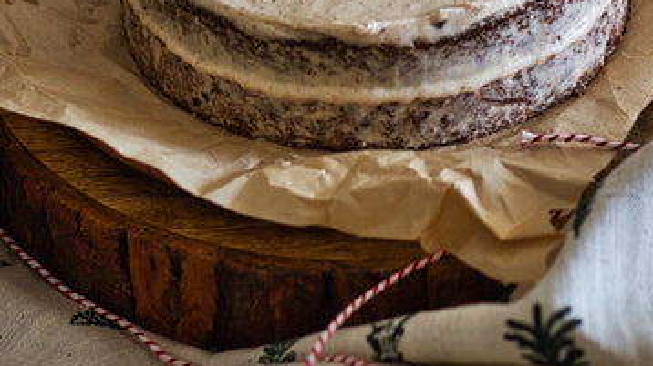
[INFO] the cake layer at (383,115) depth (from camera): 0.769 m
